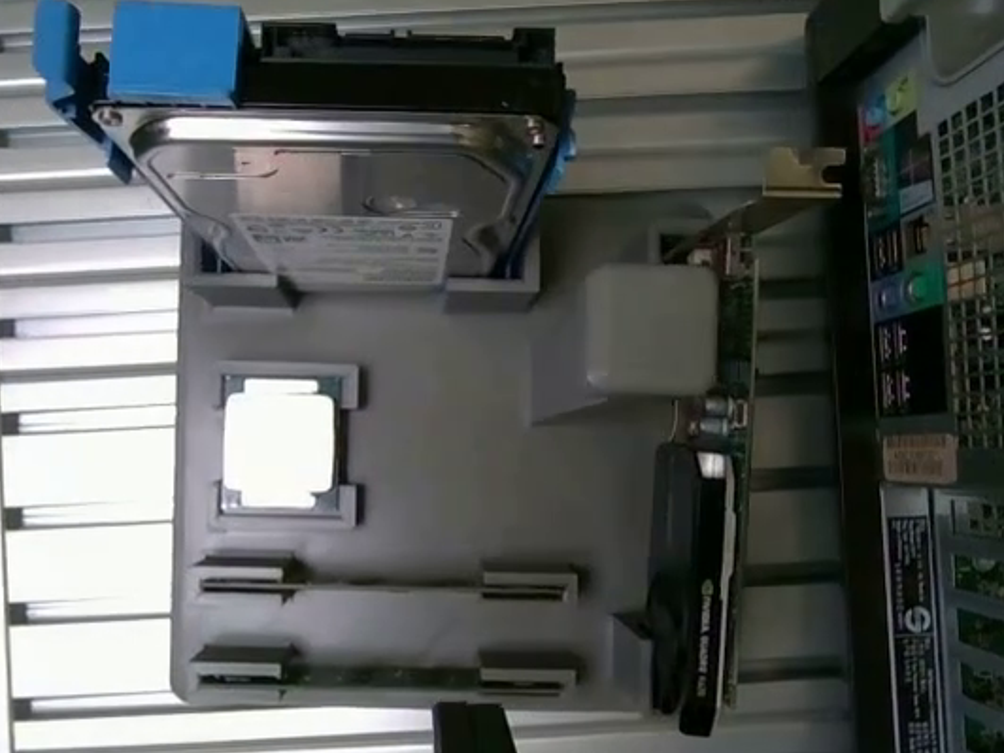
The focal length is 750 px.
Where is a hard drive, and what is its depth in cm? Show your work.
Position in the image: (359, 161)
Endpoints: (89, 134), (560, 170)
Size in pixels = √((560 − 89)² + (170 − 134)²) = 472 px
Physical size ≈ 10.9 cm
Depth = focal length × physical size ÷ size in pixels = 750 × 10.9 ÷ 472 = 17.3 cm
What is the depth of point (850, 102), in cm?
29.0
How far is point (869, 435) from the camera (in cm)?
29.1
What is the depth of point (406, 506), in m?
0.299
